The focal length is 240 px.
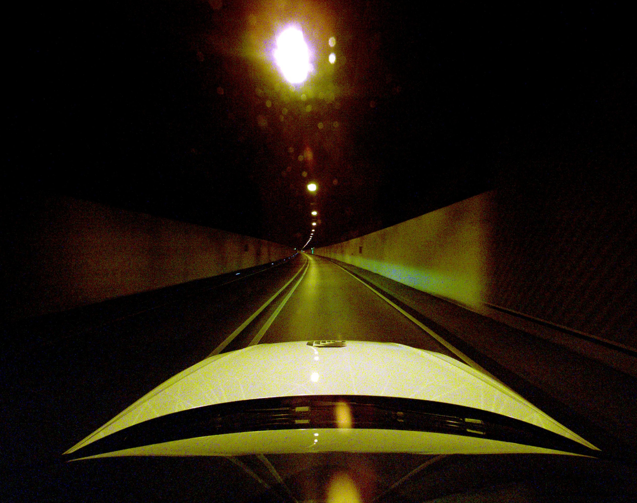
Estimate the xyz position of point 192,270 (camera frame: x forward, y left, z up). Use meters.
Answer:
(11.38, 6.25, -0.98)

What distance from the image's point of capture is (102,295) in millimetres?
6708

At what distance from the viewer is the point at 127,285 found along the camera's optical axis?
7.58m

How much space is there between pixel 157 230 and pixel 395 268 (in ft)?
32.3

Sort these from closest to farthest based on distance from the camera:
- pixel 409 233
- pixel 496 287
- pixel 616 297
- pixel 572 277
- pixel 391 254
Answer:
pixel 616 297, pixel 572 277, pixel 496 287, pixel 409 233, pixel 391 254

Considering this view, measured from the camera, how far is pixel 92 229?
20.8 ft

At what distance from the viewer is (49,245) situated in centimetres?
535

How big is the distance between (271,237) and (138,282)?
23.3 m

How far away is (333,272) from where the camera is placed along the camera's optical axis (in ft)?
57.5

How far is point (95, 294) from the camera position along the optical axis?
649 cm

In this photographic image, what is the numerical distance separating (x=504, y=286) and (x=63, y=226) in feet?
31.5

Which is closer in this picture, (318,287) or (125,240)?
(125,240)

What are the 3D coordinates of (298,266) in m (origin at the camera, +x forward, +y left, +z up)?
(24.14, 2.45, -1.66)

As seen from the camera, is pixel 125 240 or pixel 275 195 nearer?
pixel 125 240

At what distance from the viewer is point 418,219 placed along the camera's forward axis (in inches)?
336

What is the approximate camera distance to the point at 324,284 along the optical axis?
10913mm

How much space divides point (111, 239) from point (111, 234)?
13 centimetres

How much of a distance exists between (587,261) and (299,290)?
7615 mm

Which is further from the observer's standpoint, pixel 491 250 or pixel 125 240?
pixel 125 240

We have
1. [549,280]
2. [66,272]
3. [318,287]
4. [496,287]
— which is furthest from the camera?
[318,287]

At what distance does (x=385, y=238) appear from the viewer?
12.7 m

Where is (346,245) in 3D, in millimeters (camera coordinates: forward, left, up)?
(29150, -2838, 585)

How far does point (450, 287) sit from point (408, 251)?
327cm
